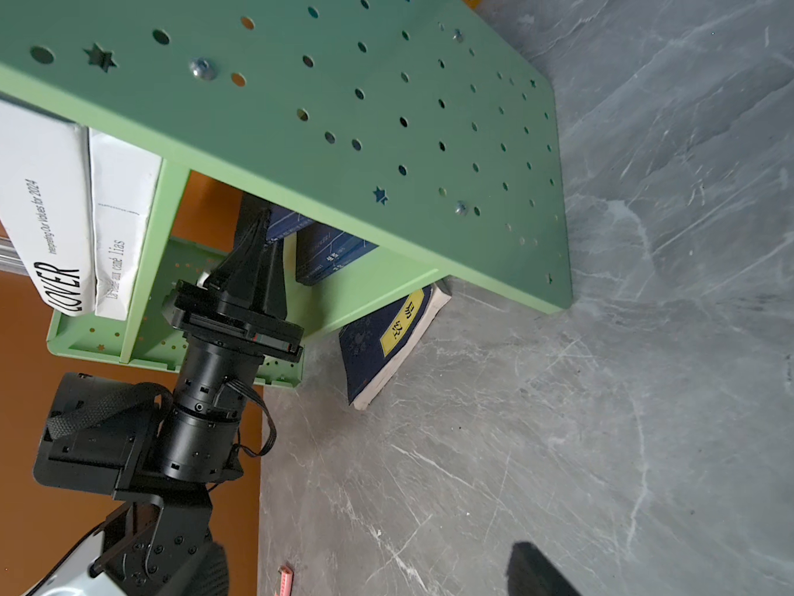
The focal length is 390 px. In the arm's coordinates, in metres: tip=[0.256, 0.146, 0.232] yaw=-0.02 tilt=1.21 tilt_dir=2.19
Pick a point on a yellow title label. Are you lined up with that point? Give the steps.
Yellow title label: at (389, 347)
Spot straight below the gripper: (720, 530)
Offset right in the image ≈ -0.261 m
Offset up in the image ≈ 0.177 m
Image right, in the arm's axes = (cos(yaw), sin(yaw)) = (cos(-0.02), sin(-0.02)) = (1.000, -0.020)
Image up, in the arm's axes = (-sin(yaw), cos(yaw)) = (0.020, 1.000)
Move = offset right × image right + offset up × image up = -0.261 × (1.000, -0.020) + 0.177 × (0.020, 1.000) = (-0.257, 0.182) m
New position = tip + move = (0.256, 0.146) + (-0.257, 0.182) = (-0.001, 0.328) m
Length of the move = √((-0.257)² + 0.182²) = 0.315 m
Lined up (within 0.02 m)? 0.315 ≥ 0.02, so no
